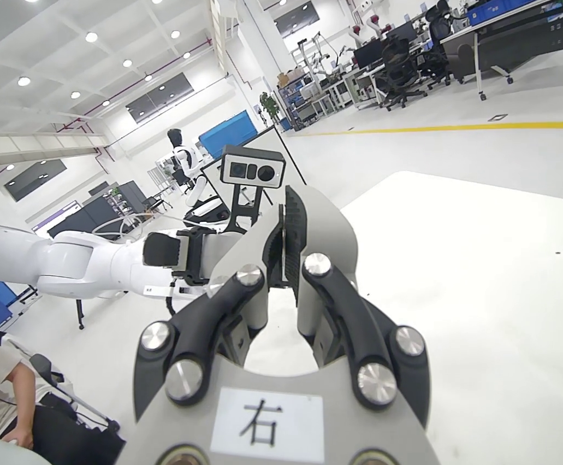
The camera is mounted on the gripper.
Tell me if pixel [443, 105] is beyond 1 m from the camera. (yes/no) Yes
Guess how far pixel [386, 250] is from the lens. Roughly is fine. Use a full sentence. Measured from the camera, pixel [386, 250] is 0.5 m away.
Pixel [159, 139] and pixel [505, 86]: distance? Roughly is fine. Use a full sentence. The actual distance between pixel [159, 139] and pixel [505, 86] is close to 6.2 m.
